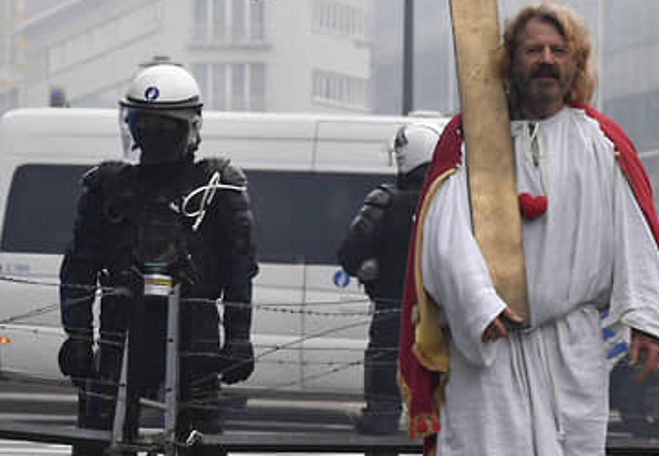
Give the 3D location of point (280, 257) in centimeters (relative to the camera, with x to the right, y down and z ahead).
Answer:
(-39, 24, 3404)

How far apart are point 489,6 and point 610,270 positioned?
86 centimetres

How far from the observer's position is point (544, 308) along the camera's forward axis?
11375 mm

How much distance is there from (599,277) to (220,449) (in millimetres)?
2474

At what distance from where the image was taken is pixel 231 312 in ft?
47.4

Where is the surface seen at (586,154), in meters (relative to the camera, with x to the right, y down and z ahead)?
(0.70, -0.20, 11.52)

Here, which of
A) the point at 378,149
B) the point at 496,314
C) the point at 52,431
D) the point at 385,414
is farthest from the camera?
the point at 378,149

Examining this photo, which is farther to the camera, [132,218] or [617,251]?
[132,218]

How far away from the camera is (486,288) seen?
36.8ft

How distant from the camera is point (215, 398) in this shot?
1412 centimetres

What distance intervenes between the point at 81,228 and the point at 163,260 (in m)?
0.38

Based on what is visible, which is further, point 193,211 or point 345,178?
point 345,178

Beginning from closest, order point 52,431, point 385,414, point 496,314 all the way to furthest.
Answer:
point 496,314 < point 52,431 < point 385,414

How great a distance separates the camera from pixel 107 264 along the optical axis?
47.9 ft

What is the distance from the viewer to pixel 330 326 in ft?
105

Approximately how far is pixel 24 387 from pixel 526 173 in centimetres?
1686

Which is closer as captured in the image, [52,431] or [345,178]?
[52,431]

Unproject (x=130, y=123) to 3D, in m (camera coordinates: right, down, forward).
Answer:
(-0.68, -0.36, 14.52)

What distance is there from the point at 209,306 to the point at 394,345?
6242 mm

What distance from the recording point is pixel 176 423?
514 inches

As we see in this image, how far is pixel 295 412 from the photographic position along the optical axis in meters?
33.7

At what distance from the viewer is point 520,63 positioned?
1155cm

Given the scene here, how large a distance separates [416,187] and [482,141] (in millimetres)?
8974
